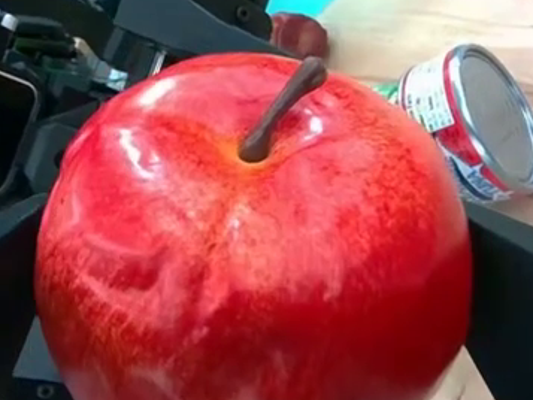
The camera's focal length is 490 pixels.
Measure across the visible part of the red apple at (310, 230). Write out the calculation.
Real span ~ 7.0 cm
Edge pixels: (41, 230), (466, 230)
Apparent span = 466 - 41 = 425 px
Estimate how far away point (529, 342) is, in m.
0.075
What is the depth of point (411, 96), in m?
0.252
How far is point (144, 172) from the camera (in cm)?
7.7
